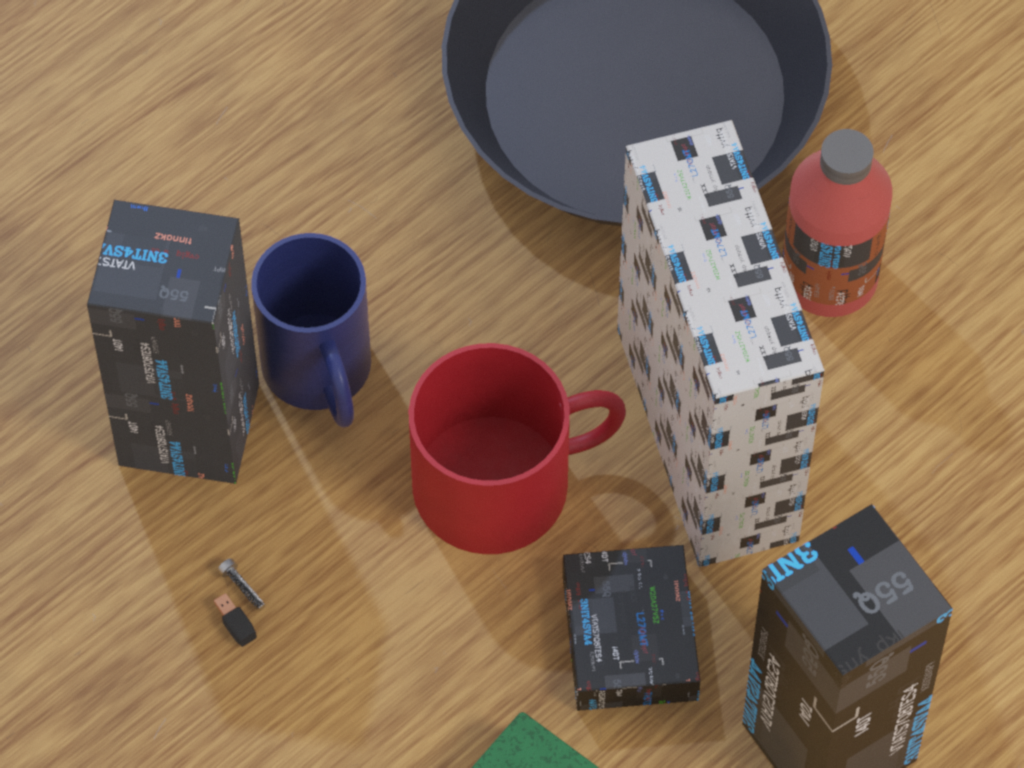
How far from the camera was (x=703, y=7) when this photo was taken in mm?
2428

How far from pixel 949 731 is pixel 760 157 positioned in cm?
39.4

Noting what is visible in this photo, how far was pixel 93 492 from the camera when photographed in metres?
2.271

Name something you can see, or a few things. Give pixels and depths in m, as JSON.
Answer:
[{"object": "bolt", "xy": [240, 582], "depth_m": 2.233}, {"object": "box", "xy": [845, 651], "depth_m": 1.995}]

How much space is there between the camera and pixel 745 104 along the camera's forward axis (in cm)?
239.4

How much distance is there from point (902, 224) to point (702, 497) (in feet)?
0.908

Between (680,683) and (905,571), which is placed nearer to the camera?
(905,571)

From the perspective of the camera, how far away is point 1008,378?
2.307 m

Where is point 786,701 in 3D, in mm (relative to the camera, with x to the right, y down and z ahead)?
(150, 173, 2101)

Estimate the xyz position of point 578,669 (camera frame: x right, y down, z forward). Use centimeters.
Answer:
(3.8, 16.2, 218.5)

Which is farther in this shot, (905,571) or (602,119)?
(602,119)

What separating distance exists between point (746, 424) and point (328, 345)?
268mm

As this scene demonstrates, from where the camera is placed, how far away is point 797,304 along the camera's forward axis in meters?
2.089

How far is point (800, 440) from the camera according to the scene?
213.7 cm

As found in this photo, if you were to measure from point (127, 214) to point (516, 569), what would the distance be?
316mm

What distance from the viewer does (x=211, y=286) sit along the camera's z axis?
2.112 meters

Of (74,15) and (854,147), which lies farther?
(74,15)

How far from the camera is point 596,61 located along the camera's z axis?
2.409 m
